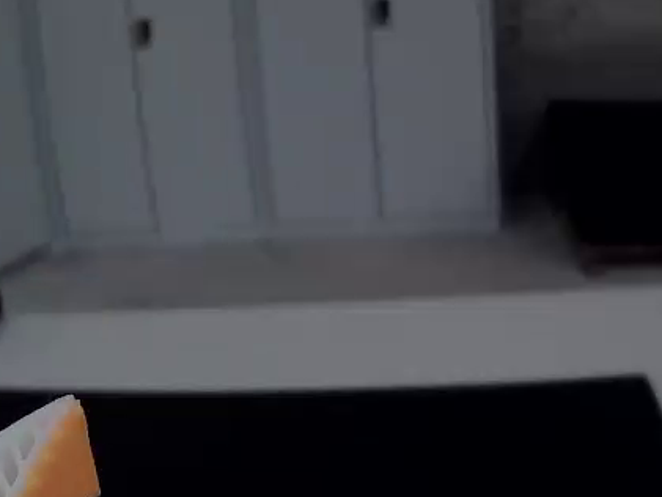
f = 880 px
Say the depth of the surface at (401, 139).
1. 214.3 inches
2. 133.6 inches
2
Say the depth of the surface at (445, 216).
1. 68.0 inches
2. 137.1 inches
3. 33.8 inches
2
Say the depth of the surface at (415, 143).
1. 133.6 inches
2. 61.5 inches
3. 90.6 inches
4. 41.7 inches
1
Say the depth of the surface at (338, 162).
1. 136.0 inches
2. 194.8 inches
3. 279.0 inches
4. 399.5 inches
1
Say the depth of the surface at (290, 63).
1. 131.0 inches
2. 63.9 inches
1
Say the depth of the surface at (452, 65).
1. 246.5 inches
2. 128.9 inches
2
